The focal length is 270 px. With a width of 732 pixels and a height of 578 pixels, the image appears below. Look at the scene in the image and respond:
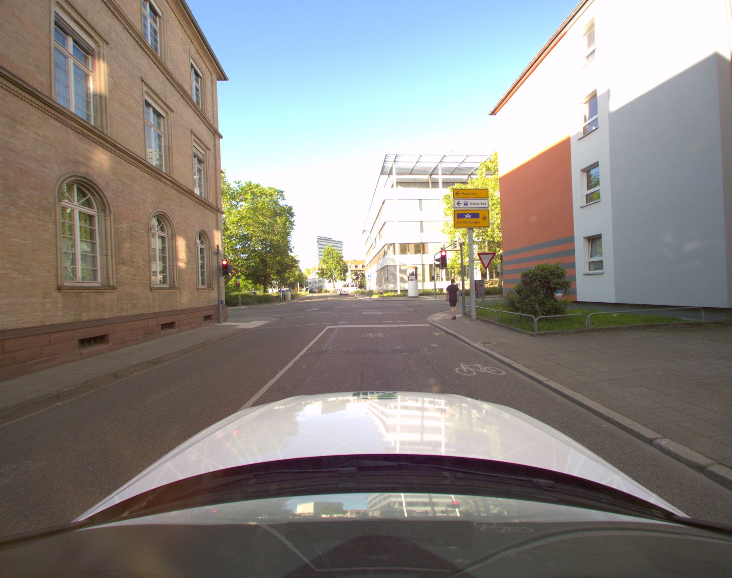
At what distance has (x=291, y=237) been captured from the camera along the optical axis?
3616 centimetres

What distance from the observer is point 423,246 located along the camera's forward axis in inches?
1885

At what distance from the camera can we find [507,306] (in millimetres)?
11601

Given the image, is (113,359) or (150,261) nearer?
(113,359)

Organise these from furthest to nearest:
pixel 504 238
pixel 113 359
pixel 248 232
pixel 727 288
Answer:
1. pixel 248 232
2. pixel 504 238
3. pixel 727 288
4. pixel 113 359

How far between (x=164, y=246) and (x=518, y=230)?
56.3 feet

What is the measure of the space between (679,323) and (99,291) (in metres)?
15.7

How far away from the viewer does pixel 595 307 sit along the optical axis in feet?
36.4

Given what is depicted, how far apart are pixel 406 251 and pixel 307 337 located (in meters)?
44.9

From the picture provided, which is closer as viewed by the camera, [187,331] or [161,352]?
[161,352]

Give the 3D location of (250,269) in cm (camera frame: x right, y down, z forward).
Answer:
(-1961, -282, 4461)

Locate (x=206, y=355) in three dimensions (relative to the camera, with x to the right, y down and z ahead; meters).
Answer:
(-4.45, 1.82, 7.39)

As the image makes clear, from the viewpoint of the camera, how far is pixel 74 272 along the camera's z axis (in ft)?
23.2

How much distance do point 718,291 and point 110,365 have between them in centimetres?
1537

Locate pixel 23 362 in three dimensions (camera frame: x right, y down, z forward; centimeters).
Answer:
(-699, 149, 550)

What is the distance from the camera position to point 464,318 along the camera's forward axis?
12.0m

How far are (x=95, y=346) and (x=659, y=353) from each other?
12.8 meters

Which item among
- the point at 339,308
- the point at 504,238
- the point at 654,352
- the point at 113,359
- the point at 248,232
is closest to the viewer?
the point at 654,352

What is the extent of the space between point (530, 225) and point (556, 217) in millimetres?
1819

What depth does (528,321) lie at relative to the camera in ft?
27.7

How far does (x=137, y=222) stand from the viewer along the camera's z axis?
890 cm

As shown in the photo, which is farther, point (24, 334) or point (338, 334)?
point (338, 334)

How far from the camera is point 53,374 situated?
550cm
